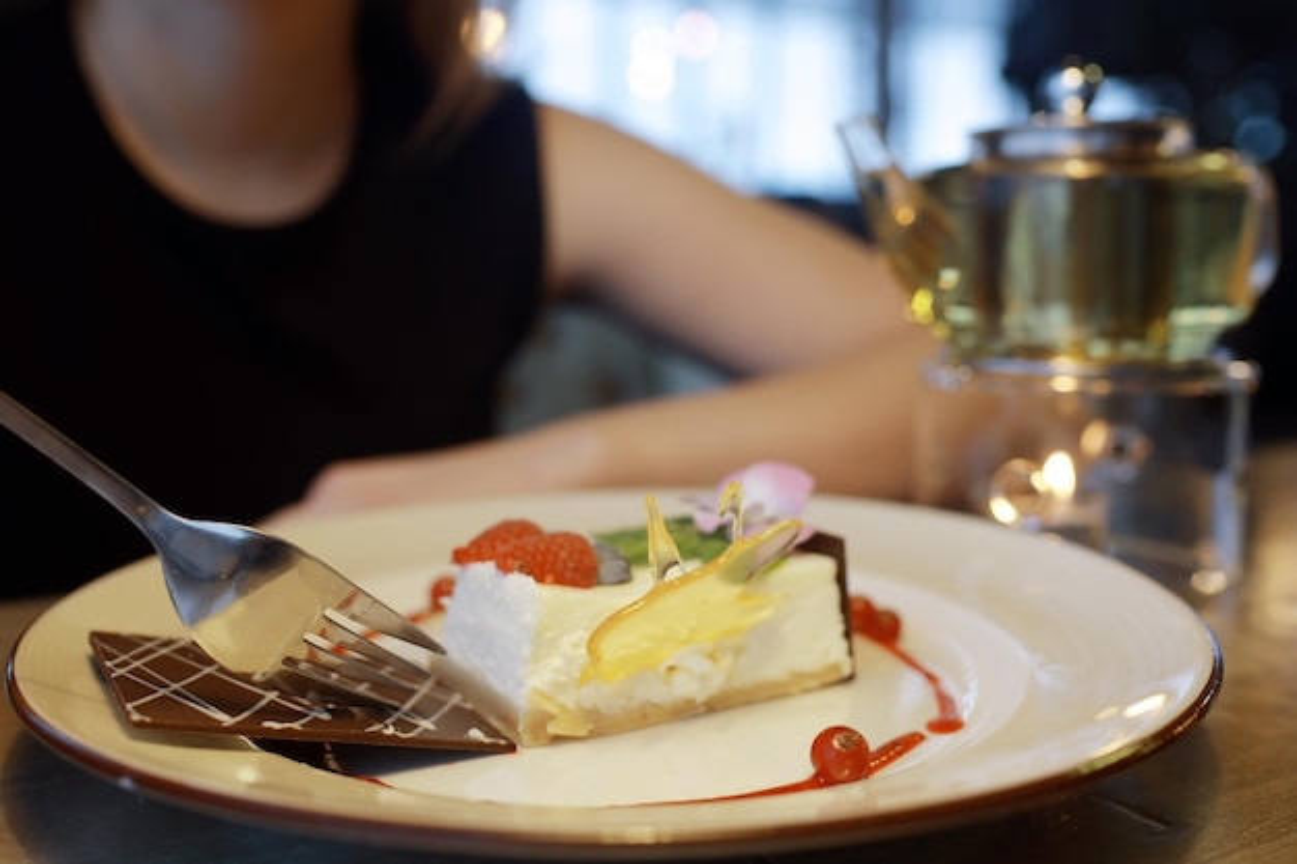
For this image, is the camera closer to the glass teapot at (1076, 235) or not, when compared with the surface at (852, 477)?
yes
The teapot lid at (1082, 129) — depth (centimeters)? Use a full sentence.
Looking through the camera, the teapot lid at (1082, 129) is about 75.5 centimeters away.
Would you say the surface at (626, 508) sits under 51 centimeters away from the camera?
no
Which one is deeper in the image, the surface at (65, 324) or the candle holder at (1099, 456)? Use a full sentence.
Between the candle holder at (1099, 456) and the surface at (65, 324), the greater distance from the camera belongs to the surface at (65, 324).
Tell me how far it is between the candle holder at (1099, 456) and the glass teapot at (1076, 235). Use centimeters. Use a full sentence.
The 3D distance between the candle holder at (1099, 456) and the glass teapot at (1076, 235) comes to 10.3 centimeters.
